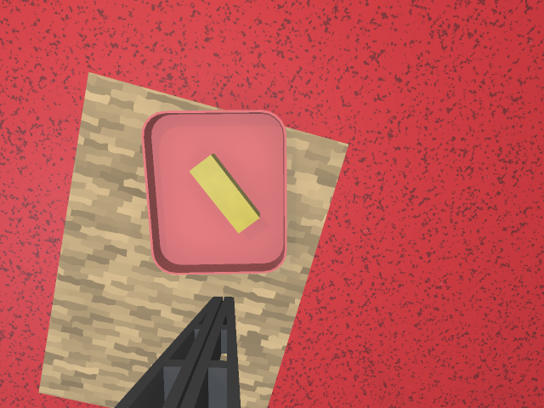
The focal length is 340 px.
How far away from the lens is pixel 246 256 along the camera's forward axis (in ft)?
1.310

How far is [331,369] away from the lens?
0.435m

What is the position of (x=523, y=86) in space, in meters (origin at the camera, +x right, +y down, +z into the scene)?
(0.274, -0.128, 0.370)

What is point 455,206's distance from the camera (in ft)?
1.297

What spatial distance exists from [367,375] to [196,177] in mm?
332

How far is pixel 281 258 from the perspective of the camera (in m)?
0.381

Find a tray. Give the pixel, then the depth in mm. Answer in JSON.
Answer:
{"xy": [191, 212], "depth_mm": 388}

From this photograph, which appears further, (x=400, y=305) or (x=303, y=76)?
(x=400, y=305)

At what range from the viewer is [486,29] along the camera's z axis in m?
0.358

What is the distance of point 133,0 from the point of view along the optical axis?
346 mm

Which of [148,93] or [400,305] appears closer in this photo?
[148,93]

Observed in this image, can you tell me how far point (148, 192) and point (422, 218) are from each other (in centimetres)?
31.2

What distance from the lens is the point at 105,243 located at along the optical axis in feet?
1.299

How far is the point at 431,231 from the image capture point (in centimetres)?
40.1

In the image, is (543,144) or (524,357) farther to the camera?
(524,357)

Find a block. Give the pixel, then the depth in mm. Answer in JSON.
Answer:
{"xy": [225, 193], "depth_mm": 359}

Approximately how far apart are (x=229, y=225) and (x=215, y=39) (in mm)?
201

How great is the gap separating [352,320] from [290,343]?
0.083 metres

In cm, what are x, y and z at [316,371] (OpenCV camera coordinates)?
(5.7, 21.5, 43.6)
